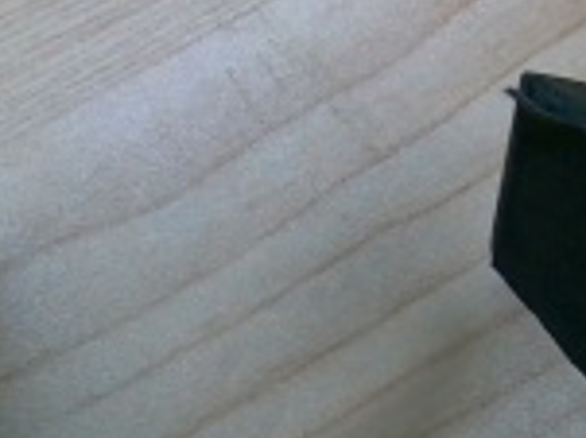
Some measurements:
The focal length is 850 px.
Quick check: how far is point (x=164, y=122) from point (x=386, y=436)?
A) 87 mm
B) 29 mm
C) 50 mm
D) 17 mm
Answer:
C
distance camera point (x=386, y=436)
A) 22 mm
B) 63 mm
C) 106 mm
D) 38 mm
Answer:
C
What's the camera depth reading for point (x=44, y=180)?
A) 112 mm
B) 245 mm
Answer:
A
